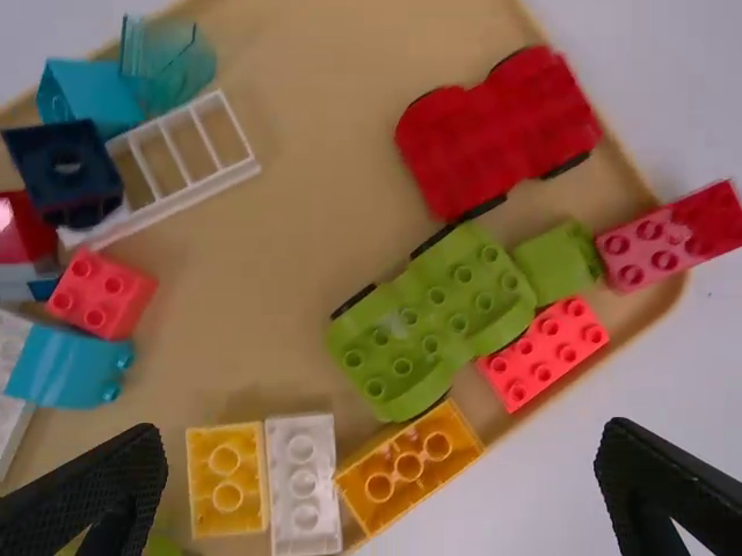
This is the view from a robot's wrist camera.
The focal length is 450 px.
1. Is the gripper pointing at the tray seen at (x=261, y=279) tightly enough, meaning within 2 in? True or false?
false
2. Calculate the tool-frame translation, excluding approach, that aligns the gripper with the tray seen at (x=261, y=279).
left by 2.4 in and down by 1.0 in
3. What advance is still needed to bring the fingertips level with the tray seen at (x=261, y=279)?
5.3 in
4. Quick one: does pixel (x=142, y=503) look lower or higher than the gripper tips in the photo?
lower
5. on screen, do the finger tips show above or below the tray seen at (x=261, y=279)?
below
